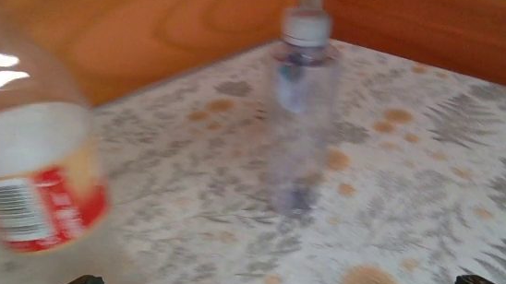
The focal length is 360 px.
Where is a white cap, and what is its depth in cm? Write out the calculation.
Location: (306, 27)
Opposite edges: (282, 27), (331, 27)
Size in the image = 331 − 282 = 49 px
Real size ≈ 3.5 cm
Depth = focal length × real size / size in the image = 360 × 3.5 / 49 = 25.7 cm
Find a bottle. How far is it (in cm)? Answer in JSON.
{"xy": [304, 60], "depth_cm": 25.1}
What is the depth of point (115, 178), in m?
0.394
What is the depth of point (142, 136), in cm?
46.2
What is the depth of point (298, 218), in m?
0.345
